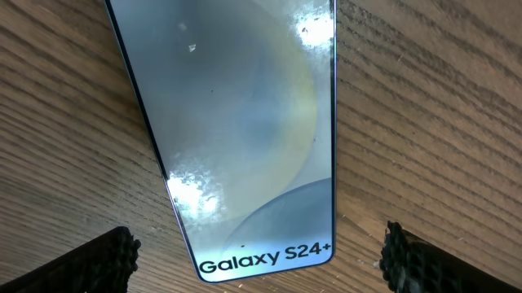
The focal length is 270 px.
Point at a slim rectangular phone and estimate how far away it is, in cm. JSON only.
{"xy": [229, 59], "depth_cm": 9.5}
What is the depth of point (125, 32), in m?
0.09
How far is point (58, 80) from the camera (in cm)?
9.9
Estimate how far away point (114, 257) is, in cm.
8.4
